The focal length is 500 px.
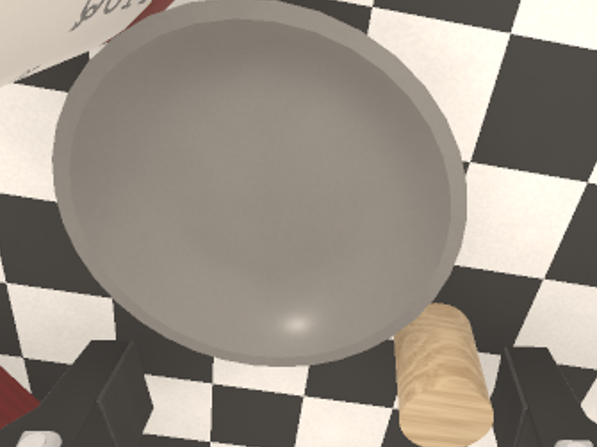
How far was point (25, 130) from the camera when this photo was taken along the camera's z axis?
4.30 inches

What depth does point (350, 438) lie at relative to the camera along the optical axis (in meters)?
0.147

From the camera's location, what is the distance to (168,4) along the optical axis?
9.1 centimetres

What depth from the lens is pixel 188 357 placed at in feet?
0.449

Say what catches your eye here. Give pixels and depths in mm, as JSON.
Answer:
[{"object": "bowl", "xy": [259, 182], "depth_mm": 104}, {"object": "cylinder", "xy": [441, 381], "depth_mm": 97}]

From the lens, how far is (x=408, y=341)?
112mm
